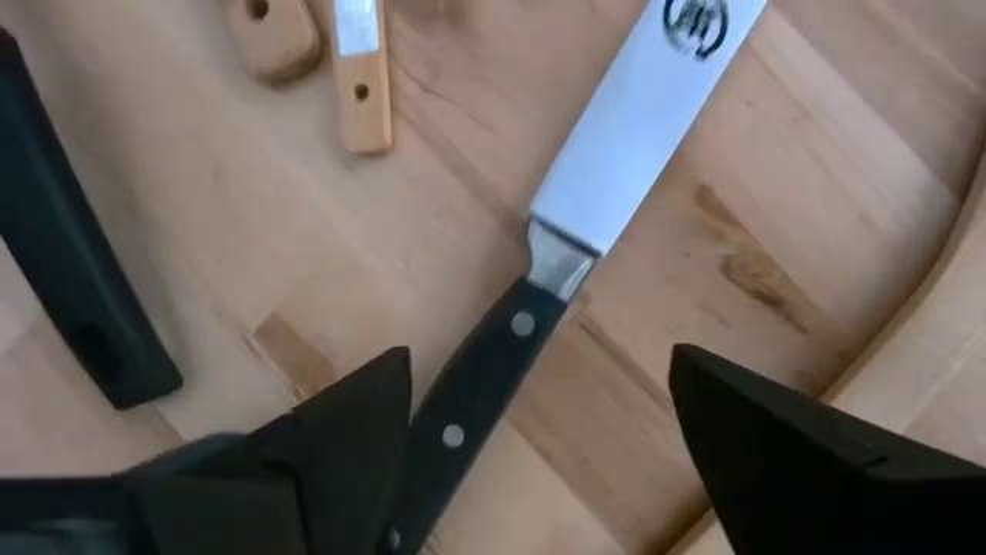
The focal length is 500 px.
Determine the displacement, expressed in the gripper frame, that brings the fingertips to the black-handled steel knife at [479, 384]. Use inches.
Left by 0.6 inches, down by 0.8 inches and forward by 0.8 inches
